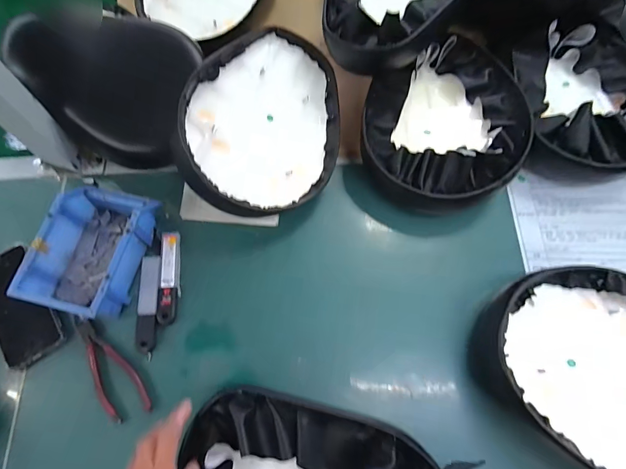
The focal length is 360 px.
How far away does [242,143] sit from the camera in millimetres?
485

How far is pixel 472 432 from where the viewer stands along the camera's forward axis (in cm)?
44.8

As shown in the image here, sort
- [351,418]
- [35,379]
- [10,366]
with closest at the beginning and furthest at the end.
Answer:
[351,418], [10,366], [35,379]

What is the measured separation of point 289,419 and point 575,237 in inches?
18.86

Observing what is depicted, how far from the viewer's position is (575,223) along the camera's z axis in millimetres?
565

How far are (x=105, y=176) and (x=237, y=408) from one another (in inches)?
16.88

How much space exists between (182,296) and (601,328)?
0.521 m

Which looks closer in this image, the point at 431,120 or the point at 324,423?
the point at 324,423

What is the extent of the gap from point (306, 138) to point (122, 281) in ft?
1.061

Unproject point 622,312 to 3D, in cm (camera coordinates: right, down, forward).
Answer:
(35.6, 9.0, 45.4)

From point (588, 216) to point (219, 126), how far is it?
55.4cm

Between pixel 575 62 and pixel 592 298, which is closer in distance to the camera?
pixel 592 298

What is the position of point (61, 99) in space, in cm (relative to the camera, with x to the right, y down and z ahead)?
(-35.0, -18.9, 46.8)

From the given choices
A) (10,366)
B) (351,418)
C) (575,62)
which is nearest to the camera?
(351,418)

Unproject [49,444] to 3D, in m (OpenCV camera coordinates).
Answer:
(-0.434, 0.346, 0.552)

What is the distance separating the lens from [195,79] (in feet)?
1.433

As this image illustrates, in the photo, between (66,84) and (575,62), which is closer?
(66,84)

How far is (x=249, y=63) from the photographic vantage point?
1.629 ft

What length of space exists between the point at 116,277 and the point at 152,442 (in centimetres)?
19.8

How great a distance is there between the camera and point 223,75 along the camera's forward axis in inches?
18.47

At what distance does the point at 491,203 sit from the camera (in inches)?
22.21

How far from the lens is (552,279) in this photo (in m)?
0.465

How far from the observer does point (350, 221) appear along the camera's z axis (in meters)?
0.553
